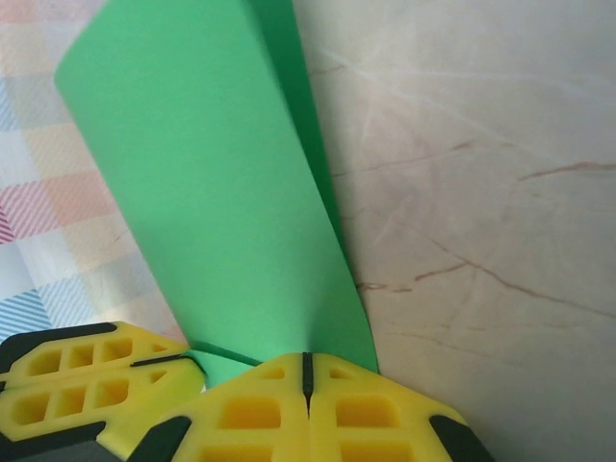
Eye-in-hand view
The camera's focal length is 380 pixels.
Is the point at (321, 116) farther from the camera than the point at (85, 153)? no
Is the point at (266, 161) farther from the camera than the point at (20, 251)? no
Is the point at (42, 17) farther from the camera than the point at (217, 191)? yes
